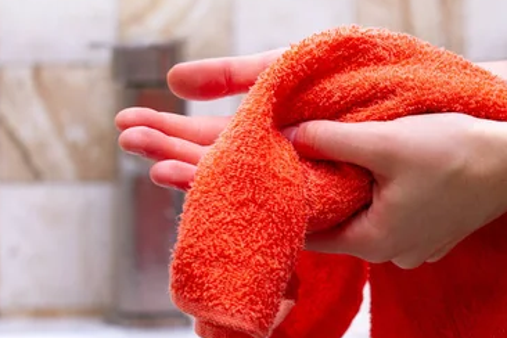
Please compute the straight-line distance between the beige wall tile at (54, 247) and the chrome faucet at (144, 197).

9.4cm

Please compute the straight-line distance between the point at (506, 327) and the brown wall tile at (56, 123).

43.7cm

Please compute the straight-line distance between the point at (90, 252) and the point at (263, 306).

39.7cm

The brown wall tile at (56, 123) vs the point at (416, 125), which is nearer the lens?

The point at (416, 125)

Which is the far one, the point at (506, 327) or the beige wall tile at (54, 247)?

The beige wall tile at (54, 247)

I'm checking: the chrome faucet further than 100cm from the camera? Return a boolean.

False

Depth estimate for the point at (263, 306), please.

49.7cm

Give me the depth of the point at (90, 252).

86.2cm

